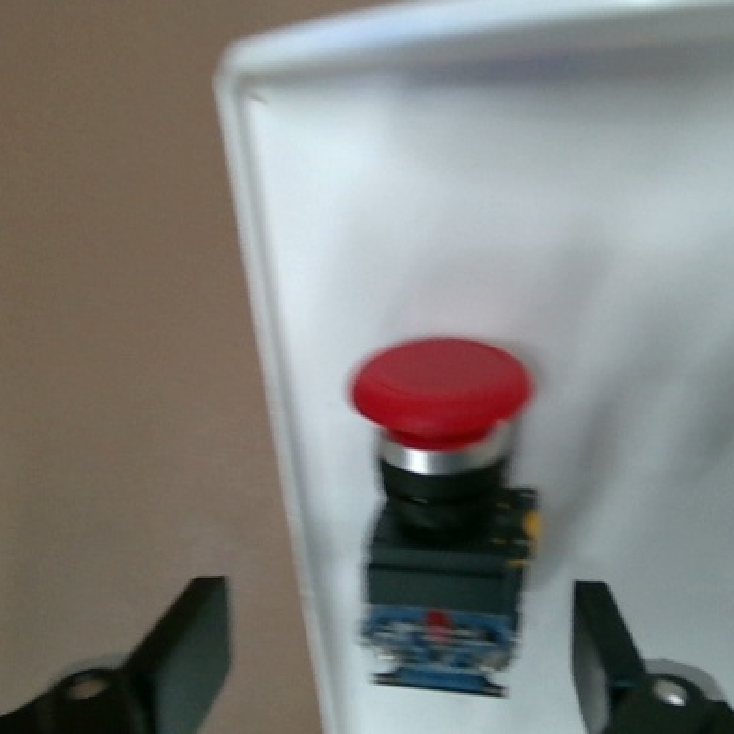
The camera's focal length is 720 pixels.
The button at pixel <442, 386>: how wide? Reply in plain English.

Measured across, the button at pixel <442, 386> comes to 0.042 metres.

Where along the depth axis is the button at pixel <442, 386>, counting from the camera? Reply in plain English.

The distance from the camera to the button at pixel <442, 386> comes out to 0.162 metres.

